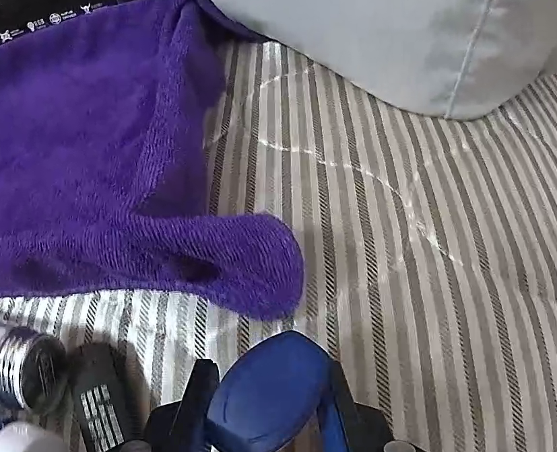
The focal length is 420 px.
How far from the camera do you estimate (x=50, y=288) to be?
151mm

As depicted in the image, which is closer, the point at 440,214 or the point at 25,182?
the point at 440,214

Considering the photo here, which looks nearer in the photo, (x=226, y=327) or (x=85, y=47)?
(x=226, y=327)

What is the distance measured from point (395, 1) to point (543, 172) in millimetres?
111

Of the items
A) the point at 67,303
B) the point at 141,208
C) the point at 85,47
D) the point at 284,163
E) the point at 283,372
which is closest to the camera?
the point at 283,372

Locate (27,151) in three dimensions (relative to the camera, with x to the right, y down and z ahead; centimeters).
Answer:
(-15.1, -4.9, 21.6)

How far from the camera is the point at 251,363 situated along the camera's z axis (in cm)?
9.3

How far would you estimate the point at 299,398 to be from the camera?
3.46 inches

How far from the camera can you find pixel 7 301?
0.160 meters

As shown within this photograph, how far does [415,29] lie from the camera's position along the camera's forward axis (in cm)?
16.5

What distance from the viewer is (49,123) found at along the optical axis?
9.02 inches

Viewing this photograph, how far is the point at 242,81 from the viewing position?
0.236 m

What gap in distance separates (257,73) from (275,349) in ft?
0.622

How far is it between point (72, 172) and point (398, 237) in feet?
0.537

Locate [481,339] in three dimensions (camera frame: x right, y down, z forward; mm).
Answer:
(75, 40, 134)

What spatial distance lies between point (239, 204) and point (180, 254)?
56mm

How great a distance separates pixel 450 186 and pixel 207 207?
0.110 m

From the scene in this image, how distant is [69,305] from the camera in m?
0.156

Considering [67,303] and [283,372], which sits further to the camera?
[67,303]

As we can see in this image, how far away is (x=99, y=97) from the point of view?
23.5cm

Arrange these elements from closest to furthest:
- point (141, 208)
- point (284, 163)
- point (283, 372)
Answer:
1. point (283, 372)
2. point (141, 208)
3. point (284, 163)

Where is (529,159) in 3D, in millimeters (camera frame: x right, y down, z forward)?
(130, -38, 185)

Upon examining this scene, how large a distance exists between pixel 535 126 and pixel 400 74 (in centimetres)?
8.8
